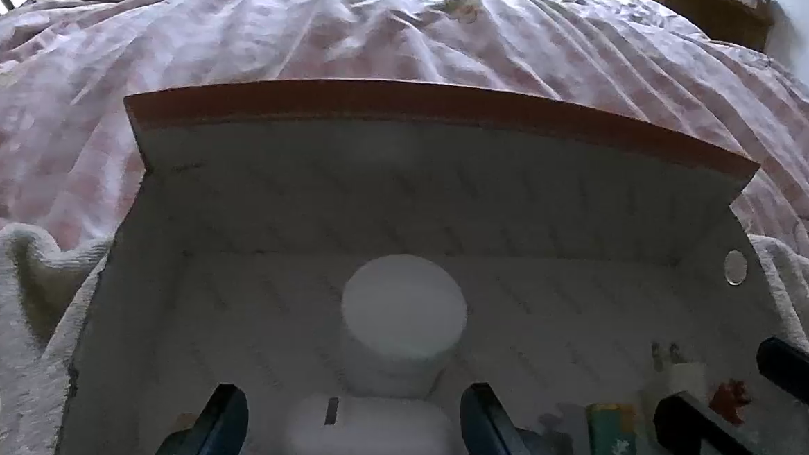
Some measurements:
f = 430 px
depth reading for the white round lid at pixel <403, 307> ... 5.3 in.
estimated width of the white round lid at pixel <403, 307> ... 1.6 in.
